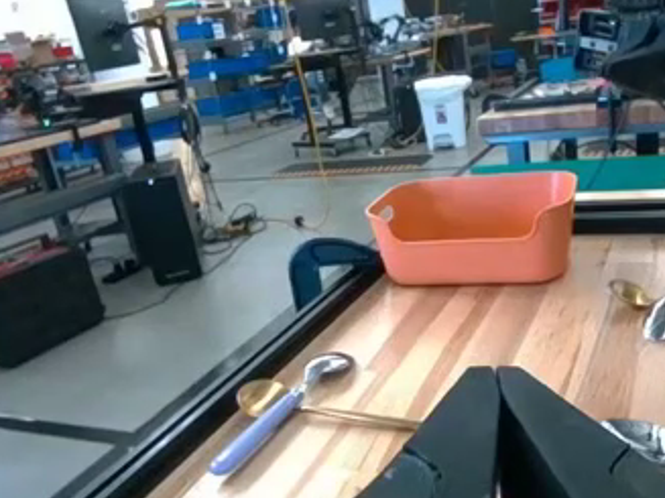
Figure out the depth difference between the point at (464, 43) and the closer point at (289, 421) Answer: 475.9 centimeters.
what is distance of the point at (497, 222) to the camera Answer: 72.8 centimeters.
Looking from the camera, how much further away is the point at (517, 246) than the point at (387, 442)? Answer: 17.8 centimeters.
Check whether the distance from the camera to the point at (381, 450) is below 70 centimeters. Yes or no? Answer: Yes.
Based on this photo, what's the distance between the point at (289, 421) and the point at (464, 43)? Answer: 518.8 centimeters.
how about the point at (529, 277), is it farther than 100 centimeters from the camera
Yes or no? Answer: No.
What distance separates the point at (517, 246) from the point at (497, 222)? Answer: 13.2 centimeters.
